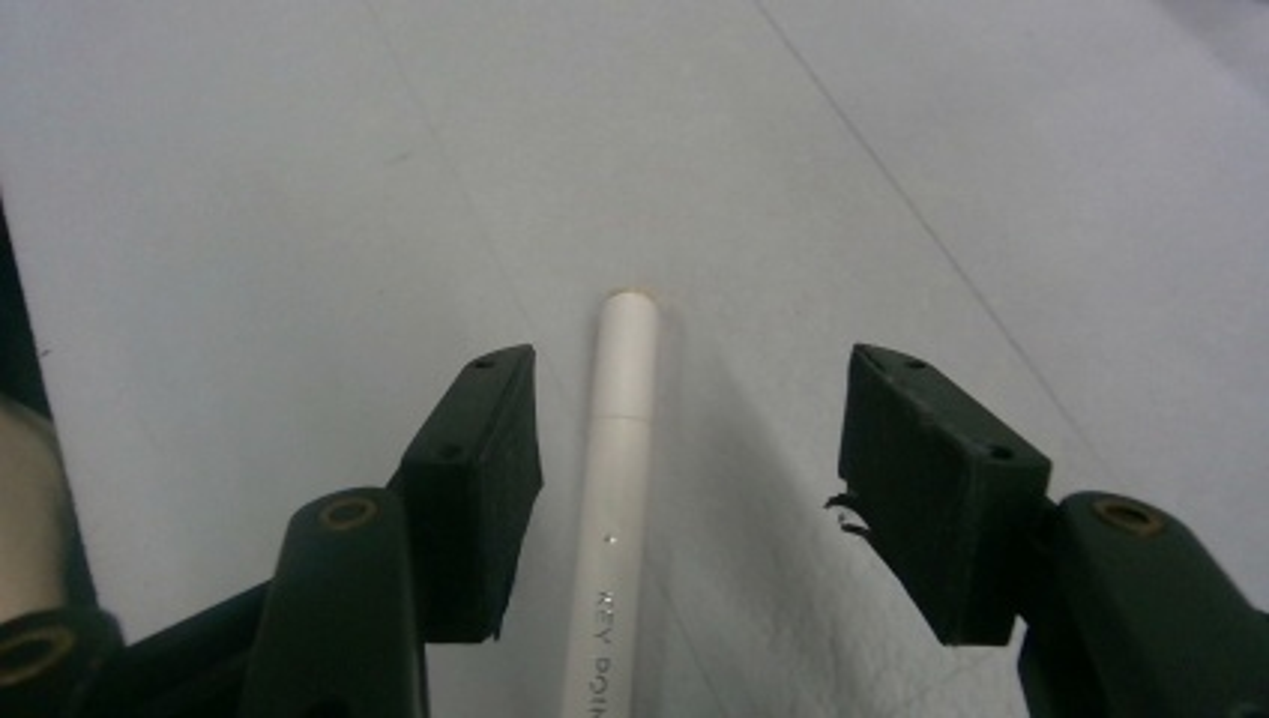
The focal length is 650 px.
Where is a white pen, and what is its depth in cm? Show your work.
Position in the image: (615, 495)
Edge pixels: (582, 502), (644, 508)
Apparent size = √((644 − 582)² + (508 − 502)²) = 62 px
True size ≈ 1.2 cm
Depth = focal length × true size / apparent size = 650 × 1.2 / 62 = 12.6 cm
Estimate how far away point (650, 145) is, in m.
0.16
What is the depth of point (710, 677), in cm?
12.7
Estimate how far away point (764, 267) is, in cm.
15.0
